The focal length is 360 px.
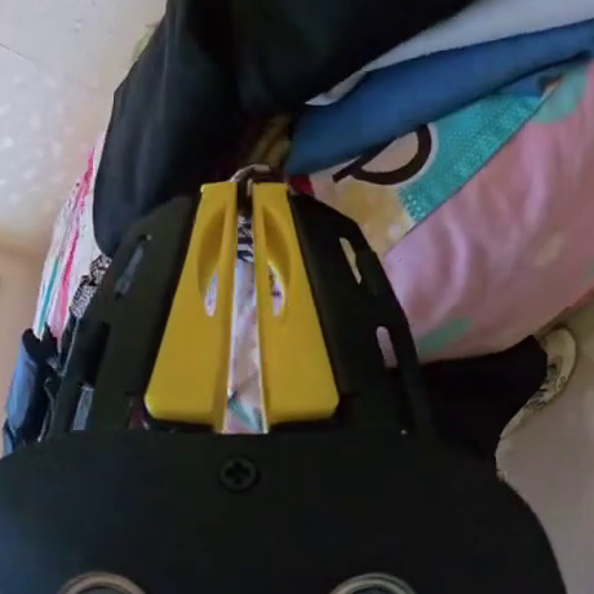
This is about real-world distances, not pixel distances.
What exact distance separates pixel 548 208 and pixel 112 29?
2.399 m

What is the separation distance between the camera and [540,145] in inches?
10.79

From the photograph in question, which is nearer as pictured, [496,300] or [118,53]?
[496,300]

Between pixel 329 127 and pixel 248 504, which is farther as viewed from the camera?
pixel 329 127

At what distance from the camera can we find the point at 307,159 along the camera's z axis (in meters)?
0.418

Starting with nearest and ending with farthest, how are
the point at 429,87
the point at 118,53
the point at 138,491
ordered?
the point at 138,491 → the point at 429,87 → the point at 118,53

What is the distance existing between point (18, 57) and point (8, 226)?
151.4 centimetres

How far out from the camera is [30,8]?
128.8 centimetres

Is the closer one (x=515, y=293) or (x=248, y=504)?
(x=248, y=504)

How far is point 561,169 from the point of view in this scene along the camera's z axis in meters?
0.273

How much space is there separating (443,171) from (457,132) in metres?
0.042

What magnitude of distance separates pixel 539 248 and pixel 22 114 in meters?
2.800

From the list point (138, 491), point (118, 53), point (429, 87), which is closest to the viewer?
point (138, 491)

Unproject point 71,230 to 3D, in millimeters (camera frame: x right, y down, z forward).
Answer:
(-1289, -326, 1810)

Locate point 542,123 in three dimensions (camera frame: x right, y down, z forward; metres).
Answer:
(0.231, -0.138, 0.267)

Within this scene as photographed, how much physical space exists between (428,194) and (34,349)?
1560 mm

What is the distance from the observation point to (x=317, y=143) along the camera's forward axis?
403mm

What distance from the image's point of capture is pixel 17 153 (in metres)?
1.989

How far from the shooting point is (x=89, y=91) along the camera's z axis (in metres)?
1.846

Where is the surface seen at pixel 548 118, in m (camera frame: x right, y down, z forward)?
(0.235, -0.141, 0.263)

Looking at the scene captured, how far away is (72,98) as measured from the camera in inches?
72.66

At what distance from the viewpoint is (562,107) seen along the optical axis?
0.253 metres

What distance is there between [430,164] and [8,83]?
2645 mm
